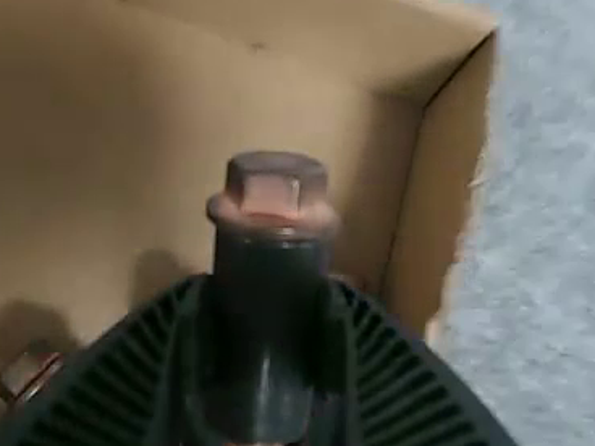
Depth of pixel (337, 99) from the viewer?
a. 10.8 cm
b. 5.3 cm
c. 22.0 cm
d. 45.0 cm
c. 22.0 cm
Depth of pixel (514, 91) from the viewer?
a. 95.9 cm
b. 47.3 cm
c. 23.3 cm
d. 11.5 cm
c. 23.3 cm
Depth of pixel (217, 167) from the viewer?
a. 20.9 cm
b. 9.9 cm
a. 20.9 cm
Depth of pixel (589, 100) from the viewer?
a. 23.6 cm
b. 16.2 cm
a. 23.6 cm
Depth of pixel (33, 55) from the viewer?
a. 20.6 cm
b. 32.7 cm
a. 20.6 cm
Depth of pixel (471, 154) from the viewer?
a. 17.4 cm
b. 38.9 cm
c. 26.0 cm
a. 17.4 cm
